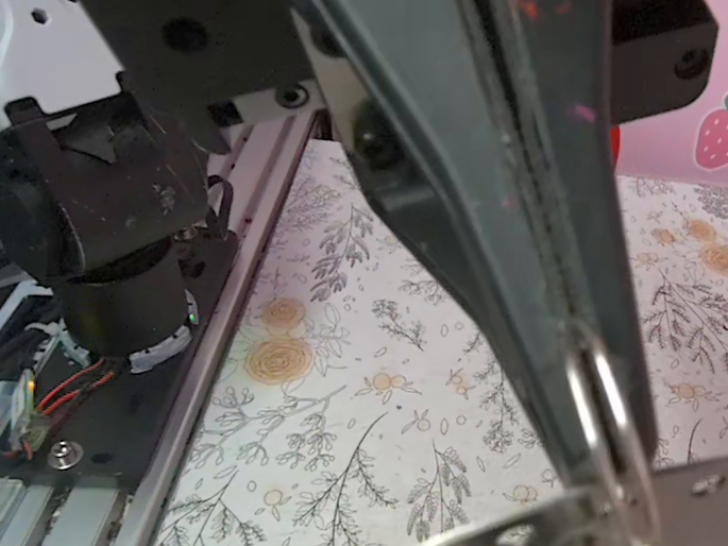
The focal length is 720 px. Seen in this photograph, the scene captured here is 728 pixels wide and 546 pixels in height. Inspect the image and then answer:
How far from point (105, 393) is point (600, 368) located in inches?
16.77

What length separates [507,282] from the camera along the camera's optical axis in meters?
0.07

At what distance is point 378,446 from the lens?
43.2cm

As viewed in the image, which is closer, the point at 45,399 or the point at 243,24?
the point at 243,24

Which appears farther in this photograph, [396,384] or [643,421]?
[396,384]

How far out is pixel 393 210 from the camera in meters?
0.12

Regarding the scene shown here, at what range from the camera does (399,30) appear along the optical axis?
8.2 cm

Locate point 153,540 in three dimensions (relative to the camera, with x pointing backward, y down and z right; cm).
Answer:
(-40.5, 12.7, -9.8)

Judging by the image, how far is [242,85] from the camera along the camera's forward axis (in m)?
0.13

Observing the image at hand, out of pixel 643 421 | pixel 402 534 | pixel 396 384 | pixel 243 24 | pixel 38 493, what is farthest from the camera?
pixel 396 384

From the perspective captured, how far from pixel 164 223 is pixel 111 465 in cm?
12.1

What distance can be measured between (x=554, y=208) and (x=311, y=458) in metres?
0.37

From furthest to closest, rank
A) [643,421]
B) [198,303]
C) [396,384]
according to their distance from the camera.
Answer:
1. [198,303]
2. [396,384]
3. [643,421]

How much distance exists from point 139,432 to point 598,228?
1.325 feet

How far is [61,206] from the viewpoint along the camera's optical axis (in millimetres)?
386

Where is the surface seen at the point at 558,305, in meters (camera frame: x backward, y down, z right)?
(-0.072, 0.003, 0.020)

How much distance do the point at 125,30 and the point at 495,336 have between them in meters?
0.07

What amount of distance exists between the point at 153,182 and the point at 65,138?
39mm

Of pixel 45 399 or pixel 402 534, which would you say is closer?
pixel 402 534

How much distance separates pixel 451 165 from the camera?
0.08 m

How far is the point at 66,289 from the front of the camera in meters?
0.45

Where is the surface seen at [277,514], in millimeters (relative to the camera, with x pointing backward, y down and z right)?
(-405, 120, -40)

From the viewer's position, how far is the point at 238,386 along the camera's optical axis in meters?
0.47
